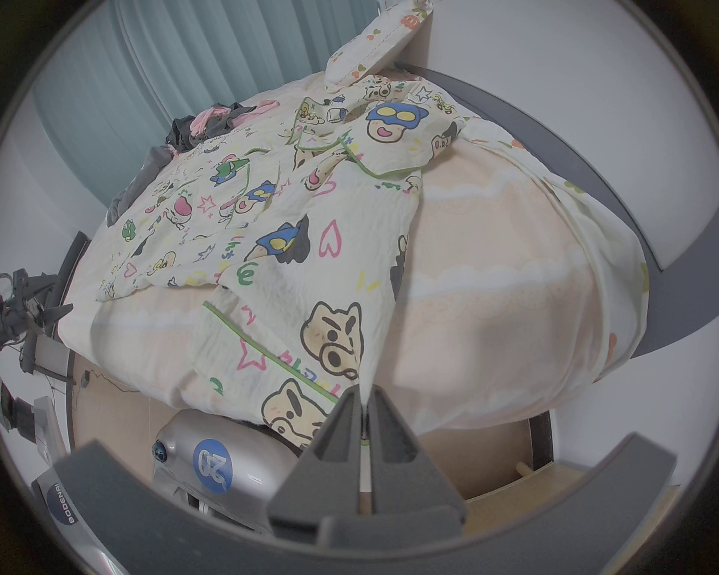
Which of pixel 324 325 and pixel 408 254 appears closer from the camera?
pixel 324 325

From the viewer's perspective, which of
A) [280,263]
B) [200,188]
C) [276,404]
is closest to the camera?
[276,404]

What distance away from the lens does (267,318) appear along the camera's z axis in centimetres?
9.8

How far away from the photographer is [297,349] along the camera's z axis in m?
0.094

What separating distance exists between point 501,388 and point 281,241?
0.165 m

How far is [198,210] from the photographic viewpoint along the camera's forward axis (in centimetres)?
18.3

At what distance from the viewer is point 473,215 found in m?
0.117

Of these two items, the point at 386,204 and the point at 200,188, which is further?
the point at 200,188

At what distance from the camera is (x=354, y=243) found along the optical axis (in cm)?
9.8

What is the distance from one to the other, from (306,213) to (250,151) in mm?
181

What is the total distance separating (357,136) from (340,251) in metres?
0.105

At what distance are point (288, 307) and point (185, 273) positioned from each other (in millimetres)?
119

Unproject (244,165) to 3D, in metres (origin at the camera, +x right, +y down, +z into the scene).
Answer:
(-0.136, -0.144, 0.186)

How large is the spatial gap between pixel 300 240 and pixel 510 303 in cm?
12.9

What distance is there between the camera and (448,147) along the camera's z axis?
159mm

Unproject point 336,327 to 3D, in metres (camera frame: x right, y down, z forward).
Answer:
(-0.011, 0.020, 0.093)

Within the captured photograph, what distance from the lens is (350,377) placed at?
0.290 feet

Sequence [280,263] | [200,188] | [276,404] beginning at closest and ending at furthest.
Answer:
[276,404]
[280,263]
[200,188]

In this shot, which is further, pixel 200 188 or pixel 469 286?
pixel 200 188

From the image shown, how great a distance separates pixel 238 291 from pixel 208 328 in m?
0.034

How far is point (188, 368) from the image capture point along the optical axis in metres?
0.107

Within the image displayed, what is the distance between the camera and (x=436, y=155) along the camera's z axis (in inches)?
5.83

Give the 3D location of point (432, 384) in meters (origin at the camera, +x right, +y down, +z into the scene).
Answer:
(0.037, 0.049, 0.087)
